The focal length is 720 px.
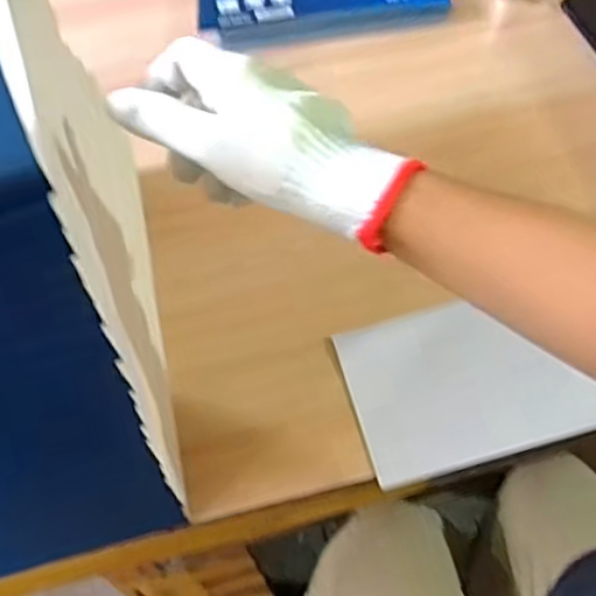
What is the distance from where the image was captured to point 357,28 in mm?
789

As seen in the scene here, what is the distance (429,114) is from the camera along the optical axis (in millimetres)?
748

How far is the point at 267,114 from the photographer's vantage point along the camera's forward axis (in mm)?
351

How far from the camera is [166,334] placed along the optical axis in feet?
1.980

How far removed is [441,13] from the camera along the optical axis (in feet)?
2.597

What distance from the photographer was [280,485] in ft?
1.712

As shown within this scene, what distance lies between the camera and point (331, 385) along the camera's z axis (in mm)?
578

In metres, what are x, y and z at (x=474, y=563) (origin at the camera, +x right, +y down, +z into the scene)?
(0.205, 0.308, 0.805)

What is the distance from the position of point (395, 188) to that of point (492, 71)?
0.483 meters

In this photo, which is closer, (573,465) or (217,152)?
(217,152)

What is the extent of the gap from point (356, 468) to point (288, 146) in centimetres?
26.4

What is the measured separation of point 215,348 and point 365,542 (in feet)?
0.716

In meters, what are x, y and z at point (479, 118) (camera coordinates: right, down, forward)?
(0.189, -0.185, 0.733)

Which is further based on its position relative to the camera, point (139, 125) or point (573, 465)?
point (573, 465)

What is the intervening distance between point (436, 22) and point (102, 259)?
18.99 inches

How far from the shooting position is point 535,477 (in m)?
0.672

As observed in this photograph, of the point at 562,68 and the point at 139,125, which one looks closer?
the point at 139,125

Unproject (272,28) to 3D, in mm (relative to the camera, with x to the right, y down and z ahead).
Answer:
(-26, -295, 801)

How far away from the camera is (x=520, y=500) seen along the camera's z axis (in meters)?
0.662

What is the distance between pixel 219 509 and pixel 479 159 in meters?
0.432

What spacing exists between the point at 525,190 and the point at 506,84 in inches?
4.75
